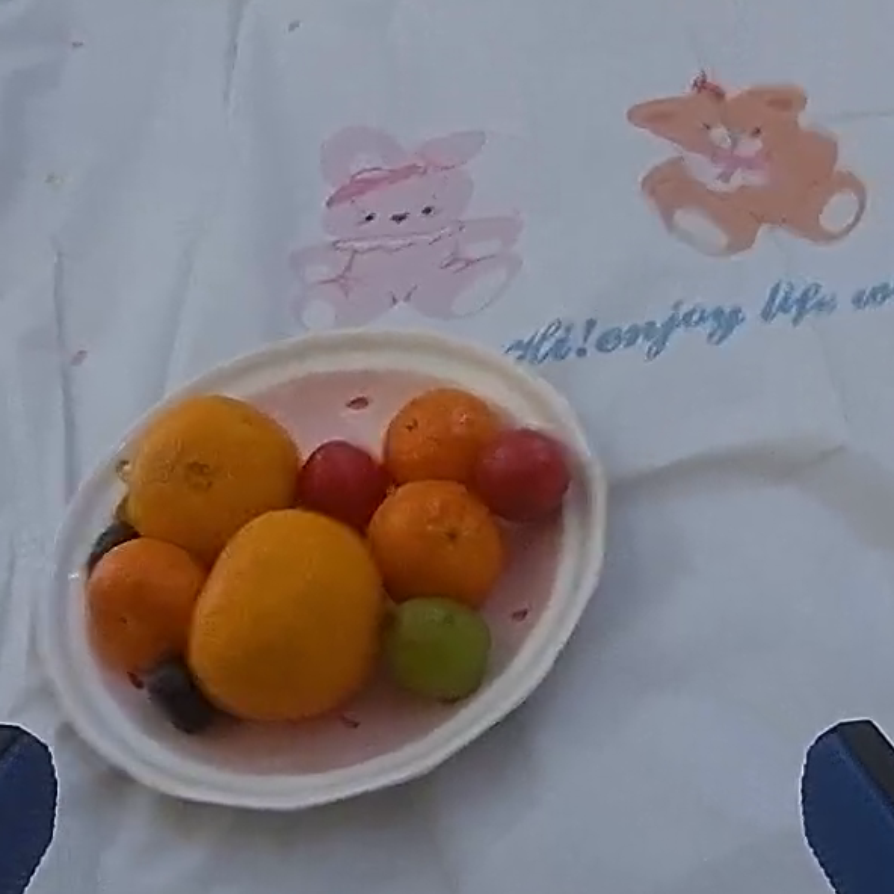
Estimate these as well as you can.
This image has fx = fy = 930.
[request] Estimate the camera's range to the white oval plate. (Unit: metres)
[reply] 0.373 m
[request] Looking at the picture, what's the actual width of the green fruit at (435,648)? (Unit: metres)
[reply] 0.030 m
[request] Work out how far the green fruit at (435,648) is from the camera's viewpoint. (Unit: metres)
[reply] 0.267 m
